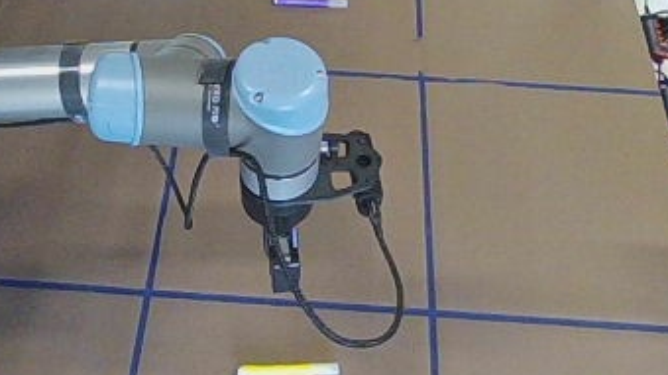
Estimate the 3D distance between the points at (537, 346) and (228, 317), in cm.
42.0
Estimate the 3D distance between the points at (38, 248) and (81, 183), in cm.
11.6
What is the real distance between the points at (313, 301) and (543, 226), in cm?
36.4
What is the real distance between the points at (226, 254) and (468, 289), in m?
0.35
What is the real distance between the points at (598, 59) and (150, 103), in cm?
94.5
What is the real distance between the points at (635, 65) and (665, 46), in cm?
16.9
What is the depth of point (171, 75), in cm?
58.3
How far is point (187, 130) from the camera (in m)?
0.58
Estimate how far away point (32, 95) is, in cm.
71.3
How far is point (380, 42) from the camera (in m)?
1.28
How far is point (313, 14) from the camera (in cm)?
131.8
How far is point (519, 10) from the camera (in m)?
1.33
